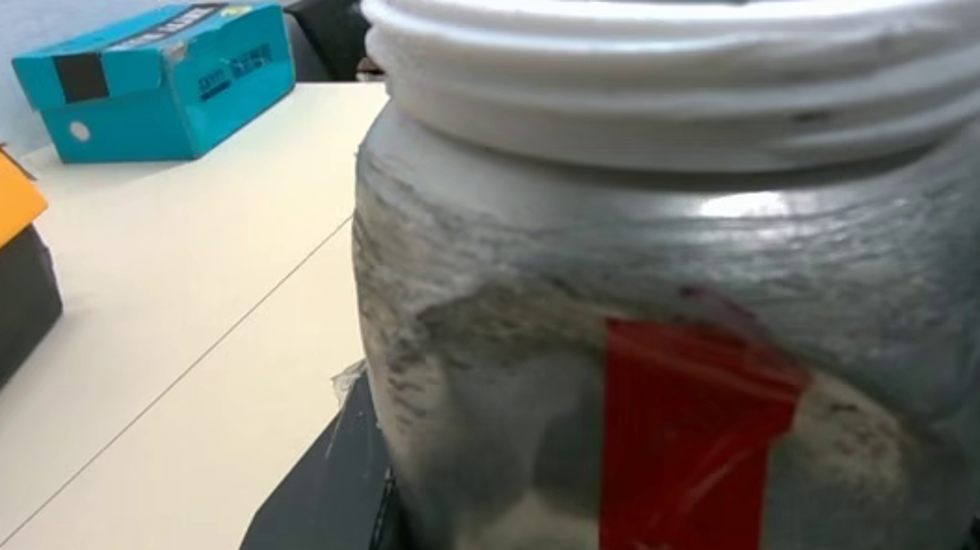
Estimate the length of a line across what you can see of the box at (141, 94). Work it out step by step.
Actual size ≈ 23.1 cm
Opposite edges: (46, 127), (287, 45)
Size in the image = sqrt((287 - 46)^2 + (127 - 45)^2) = 255 px
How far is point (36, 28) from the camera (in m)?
0.669
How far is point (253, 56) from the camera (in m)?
0.692
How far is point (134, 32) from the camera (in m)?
0.666
